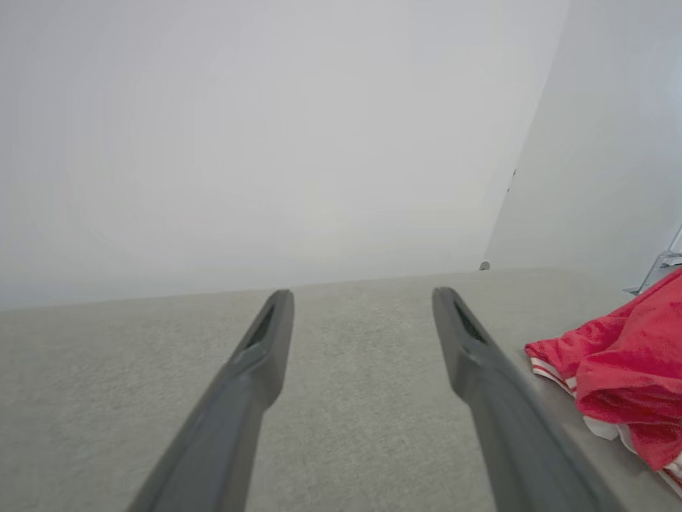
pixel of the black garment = black garment not visible
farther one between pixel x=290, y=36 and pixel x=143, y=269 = pixel x=143, y=269
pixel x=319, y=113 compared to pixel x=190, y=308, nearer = pixel x=190, y=308
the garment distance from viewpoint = 23 centimeters
